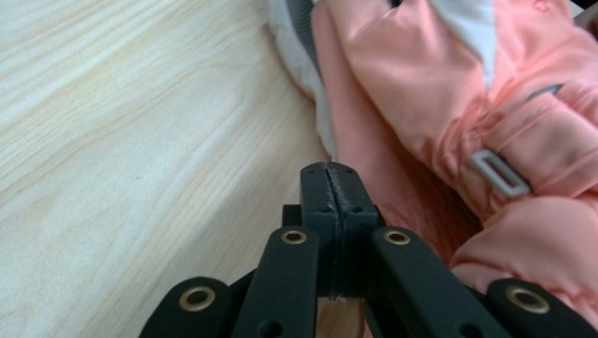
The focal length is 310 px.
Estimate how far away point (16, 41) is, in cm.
13.0
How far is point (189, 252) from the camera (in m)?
0.117
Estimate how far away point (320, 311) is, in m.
0.116
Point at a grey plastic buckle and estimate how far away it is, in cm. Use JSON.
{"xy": [498, 172], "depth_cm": 9.8}
